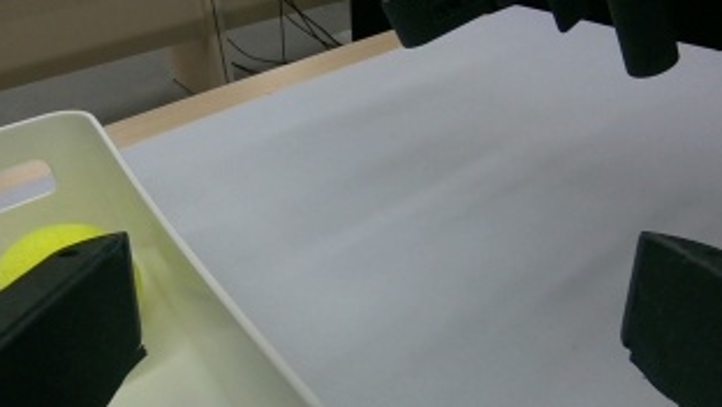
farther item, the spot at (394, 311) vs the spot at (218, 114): The spot at (218, 114).
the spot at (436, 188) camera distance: 36.9 cm.
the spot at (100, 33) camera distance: 145.2 cm.
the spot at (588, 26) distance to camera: 66.4 cm.
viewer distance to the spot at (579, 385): 23.7 cm.
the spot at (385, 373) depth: 24.1 cm.
